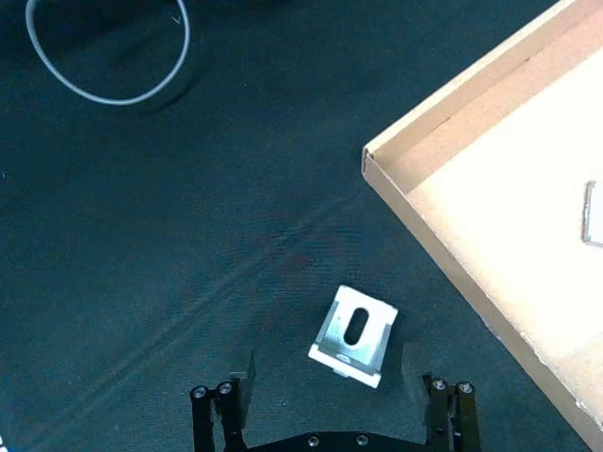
### depth from camera for the small silver angle iron at [353, 335]
Options: 208 millimeters | 120 millimeters
208 millimeters

### Depth reading at the point at [510, 396]?
Options: 199 millimeters | 113 millimeters
199 millimeters

### From the viewpoint of this shot, is the point at [291, 157] under 100 millimeters away?
Options: No | Yes
No

### Say the depth of the point at [305, 334].
Options: 377 millimeters | 216 millimeters
216 millimeters

### How much distance separates the camera from the point at [226, 238]?
Options: 420 millimeters | 71 millimeters | 129 millimeters | 233 millimeters
233 millimeters

### What distance separates the point at [313, 313] from the camera?
Options: 543 millimeters | 218 millimeters | 344 millimeters
218 millimeters

### what's the real distance the small silver angle iron at [353, 335] to the point at [313, 313]
Options: 27 millimeters | 45 millimeters
27 millimeters

### depth of the point at [577, 241]
Options: 101 millimeters | 210 millimeters | 48 millimeters
210 millimeters

